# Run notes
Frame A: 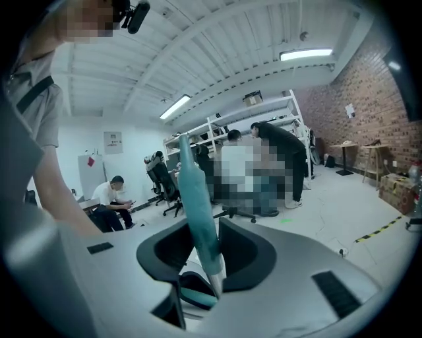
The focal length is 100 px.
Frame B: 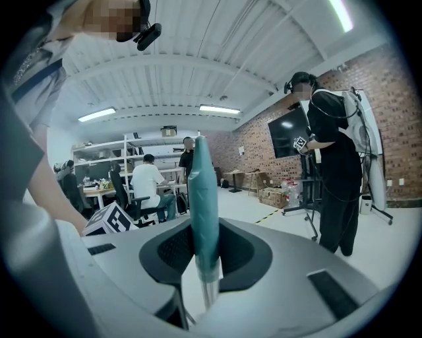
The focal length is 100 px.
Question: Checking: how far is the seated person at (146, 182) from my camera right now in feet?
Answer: 4.3

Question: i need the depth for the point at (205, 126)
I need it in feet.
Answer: 11.0

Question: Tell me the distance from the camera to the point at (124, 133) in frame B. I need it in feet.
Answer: 9.0

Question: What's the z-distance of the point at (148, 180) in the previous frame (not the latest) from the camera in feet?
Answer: 8.8

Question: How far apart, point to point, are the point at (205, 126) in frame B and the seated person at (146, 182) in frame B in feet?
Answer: 9.0

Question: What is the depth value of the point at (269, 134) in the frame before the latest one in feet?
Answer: 3.8

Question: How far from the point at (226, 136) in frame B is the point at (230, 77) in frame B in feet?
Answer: 9.4

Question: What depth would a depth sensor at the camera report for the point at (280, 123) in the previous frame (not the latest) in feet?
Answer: 5.7

